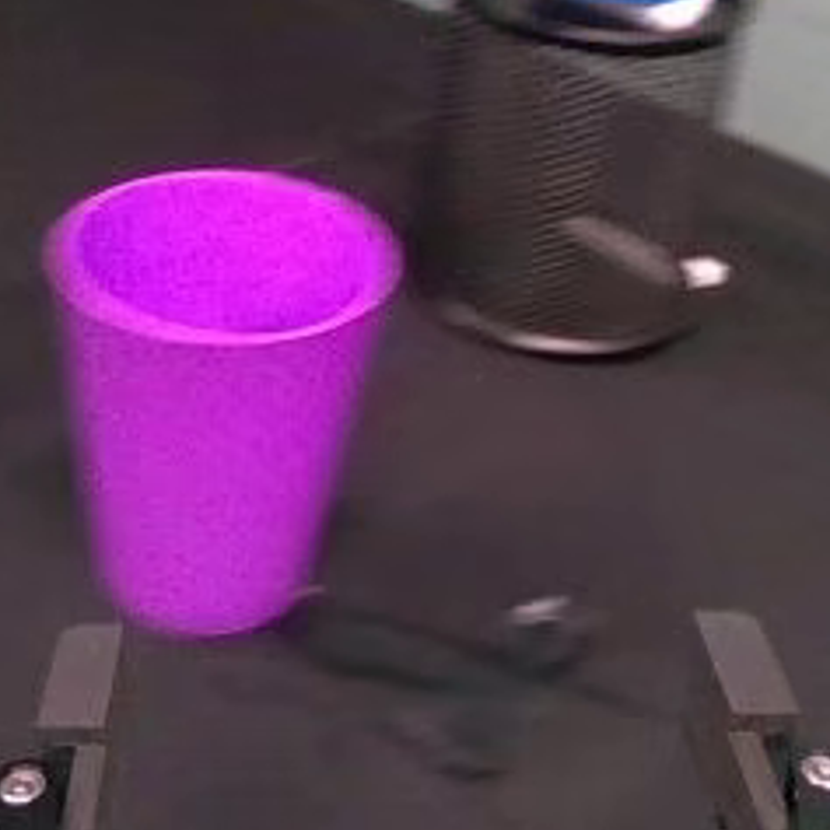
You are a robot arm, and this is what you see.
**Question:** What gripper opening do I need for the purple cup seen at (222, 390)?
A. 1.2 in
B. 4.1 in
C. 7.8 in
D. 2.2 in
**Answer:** D. 2.2 in

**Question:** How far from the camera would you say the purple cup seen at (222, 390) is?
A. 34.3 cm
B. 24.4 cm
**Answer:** B. 24.4 cm

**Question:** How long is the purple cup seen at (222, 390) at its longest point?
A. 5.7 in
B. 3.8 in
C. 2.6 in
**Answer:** B. 3.8 in

